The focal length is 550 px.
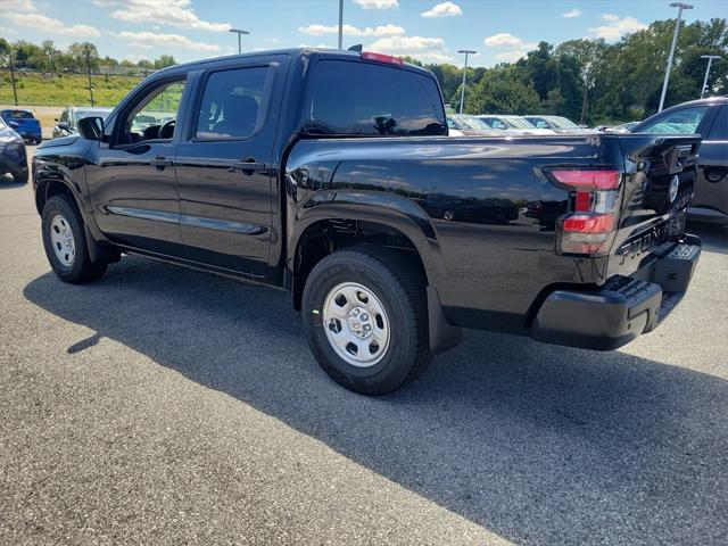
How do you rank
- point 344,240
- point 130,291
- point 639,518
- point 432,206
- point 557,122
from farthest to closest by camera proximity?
point 557,122 > point 130,291 > point 344,240 > point 432,206 > point 639,518

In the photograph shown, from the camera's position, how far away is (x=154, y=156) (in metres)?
4.05

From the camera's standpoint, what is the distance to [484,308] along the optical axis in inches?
104

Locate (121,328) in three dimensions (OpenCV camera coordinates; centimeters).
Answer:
(-182, 41, 410)

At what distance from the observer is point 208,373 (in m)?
3.40

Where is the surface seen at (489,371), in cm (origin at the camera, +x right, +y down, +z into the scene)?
(81, 63, 351)

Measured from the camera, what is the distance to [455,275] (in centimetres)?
267

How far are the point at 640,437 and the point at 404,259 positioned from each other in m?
1.51

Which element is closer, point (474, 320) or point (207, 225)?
point (474, 320)

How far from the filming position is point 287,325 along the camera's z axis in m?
4.26

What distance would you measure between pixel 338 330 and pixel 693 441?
1.93 meters

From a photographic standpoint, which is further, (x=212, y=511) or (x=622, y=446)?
(x=622, y=446)

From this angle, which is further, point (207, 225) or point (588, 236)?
point (207, 225)

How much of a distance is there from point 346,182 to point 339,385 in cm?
119

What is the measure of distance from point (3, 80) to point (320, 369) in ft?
235

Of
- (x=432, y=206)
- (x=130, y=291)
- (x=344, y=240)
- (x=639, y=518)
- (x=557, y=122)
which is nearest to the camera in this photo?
(x=639, y=518)

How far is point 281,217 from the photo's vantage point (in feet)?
11.1

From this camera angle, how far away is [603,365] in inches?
141

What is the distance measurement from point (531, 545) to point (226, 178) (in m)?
2.71

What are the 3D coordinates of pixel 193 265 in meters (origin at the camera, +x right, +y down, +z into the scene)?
(-1.28, -0.06, 4.12)

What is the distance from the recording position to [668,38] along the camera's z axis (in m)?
61.0

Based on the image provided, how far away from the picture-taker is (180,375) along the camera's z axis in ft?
11.0

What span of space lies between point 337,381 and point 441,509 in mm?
1158
